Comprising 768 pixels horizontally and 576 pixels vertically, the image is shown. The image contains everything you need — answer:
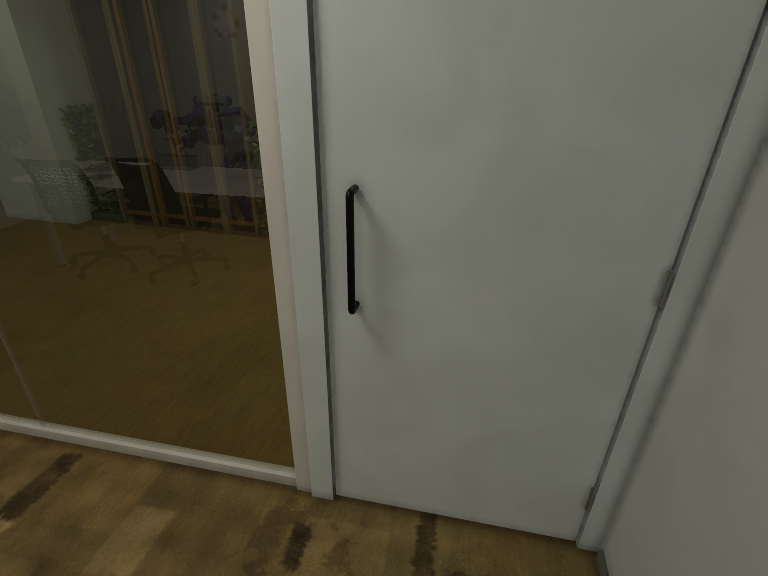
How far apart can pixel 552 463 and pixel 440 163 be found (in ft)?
3.445

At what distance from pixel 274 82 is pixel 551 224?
774 millimetres

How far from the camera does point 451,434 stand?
1451mm

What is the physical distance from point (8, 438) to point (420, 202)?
2.194 metres

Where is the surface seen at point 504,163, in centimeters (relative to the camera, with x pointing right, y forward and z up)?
(29.2, 103.4, 30.2)

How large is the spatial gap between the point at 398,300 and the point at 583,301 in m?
0.507

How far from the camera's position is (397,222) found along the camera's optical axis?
3.787 feet

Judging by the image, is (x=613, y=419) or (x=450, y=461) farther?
(x=450, y=461)

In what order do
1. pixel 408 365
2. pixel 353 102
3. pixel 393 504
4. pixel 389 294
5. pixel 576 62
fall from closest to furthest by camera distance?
pixel 576 62
pixel 353 102
pixel 389 294
pixel 408 365
pixel 393 504

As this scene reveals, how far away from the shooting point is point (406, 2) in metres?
0.928

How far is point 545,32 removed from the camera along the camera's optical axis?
0.903m

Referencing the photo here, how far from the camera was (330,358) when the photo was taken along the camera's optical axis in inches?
55.46

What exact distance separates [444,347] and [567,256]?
43.9 cm

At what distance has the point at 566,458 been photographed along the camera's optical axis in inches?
55.09

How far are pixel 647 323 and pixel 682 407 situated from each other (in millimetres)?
223

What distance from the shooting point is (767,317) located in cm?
82.0

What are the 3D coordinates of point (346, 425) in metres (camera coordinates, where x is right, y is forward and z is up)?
(-0.134, 1.531, -0.493)

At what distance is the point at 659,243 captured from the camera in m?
1.045

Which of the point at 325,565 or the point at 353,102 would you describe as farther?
the point at 325,565

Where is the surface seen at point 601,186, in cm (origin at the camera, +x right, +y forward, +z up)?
(51.7, 101.4, 24.1)

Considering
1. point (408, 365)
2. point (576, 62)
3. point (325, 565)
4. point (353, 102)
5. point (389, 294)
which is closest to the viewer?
point (576, 62)

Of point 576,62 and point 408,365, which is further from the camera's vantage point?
point 408,365

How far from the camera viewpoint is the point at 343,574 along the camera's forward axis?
4.767 ft
